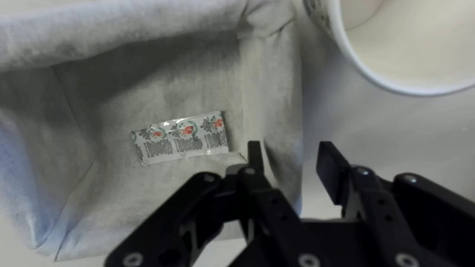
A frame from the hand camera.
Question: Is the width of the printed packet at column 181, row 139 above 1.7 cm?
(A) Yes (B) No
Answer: A

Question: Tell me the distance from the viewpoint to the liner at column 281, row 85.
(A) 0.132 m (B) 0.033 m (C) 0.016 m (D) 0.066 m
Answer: A

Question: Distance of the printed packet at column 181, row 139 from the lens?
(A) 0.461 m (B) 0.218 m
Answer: B

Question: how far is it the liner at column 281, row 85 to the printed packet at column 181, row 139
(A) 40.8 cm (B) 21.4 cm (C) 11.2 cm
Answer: C

